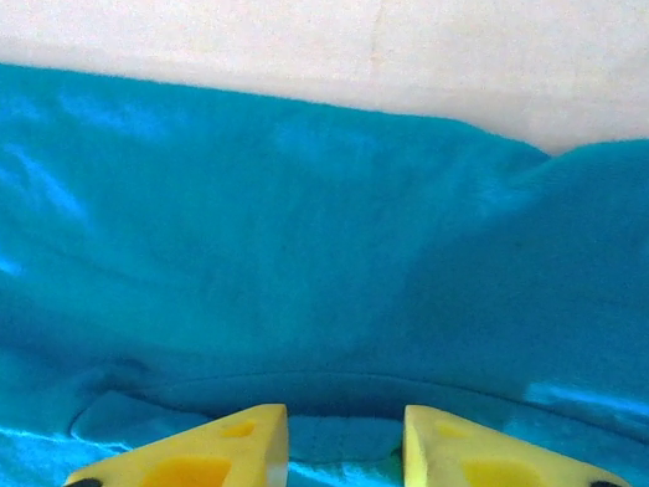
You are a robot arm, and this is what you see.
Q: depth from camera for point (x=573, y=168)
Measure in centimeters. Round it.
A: The depth is 9 centimeters.
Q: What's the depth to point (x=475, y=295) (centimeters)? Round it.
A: Its depth is about 10 centimeters.
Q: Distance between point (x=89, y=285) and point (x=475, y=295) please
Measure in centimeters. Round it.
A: It's about 10 centimeters.
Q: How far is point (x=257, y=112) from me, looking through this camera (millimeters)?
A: 112 millimeters.
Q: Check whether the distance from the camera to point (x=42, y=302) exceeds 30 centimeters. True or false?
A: false
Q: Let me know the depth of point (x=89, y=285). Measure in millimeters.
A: That's 129 millimeters.
